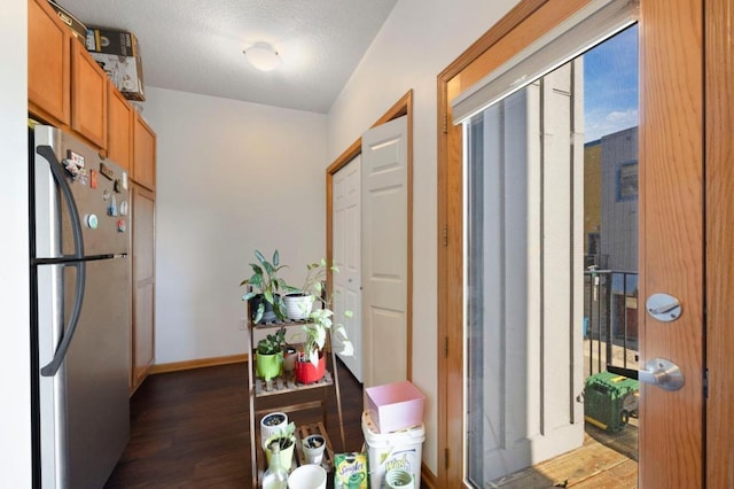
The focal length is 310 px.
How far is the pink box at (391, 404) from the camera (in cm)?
147.1
